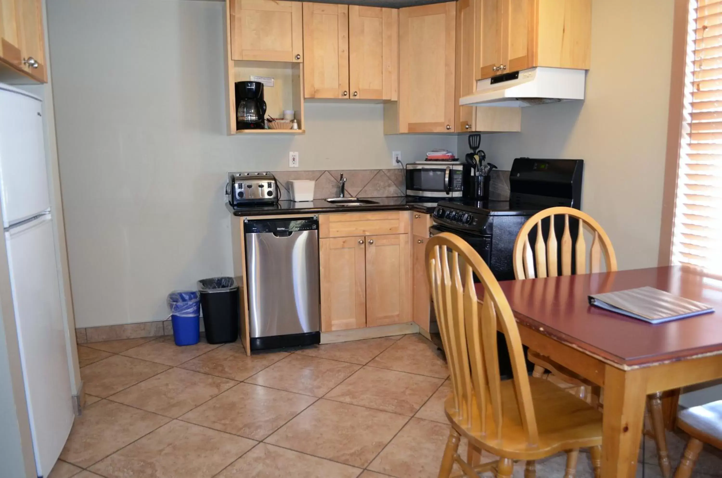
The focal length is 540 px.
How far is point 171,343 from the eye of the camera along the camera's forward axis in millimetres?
3627

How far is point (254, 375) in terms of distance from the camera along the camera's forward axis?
120 inches

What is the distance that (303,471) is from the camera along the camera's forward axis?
212 cm

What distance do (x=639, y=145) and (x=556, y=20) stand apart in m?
0.76

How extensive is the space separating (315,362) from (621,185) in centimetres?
195

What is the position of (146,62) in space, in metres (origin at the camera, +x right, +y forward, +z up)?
(-1.43, 3.57, 1.18)

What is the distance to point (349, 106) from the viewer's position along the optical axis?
13.0 ft

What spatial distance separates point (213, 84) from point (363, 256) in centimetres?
159

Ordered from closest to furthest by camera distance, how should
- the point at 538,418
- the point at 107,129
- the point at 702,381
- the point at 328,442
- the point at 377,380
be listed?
1. the point at 702,381
2. the point at 538,418
3. the point at 328,442
4. the point at 377,380
5. the point at 107,129

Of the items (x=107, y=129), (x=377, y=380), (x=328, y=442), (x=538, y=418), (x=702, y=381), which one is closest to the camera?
(x=702, y=381)

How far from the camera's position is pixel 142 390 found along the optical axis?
2881 millimetres

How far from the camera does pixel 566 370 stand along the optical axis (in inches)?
72.3

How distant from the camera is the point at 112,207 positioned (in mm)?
3621

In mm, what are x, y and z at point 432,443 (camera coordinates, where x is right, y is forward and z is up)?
(307, 2299, -880)

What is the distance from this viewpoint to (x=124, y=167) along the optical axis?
3607 mm

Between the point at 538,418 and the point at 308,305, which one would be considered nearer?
the point at 538,418

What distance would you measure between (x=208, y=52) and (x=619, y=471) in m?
3.44

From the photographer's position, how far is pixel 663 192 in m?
2.43

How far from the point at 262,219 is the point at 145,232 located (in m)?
1.02

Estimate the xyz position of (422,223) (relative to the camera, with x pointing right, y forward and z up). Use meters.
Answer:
(0.39, 3.42, 0.10)

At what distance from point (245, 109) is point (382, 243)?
1244 mm

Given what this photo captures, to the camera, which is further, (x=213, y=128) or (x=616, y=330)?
(x=213, y=128)

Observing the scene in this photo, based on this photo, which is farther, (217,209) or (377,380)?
(217,209)
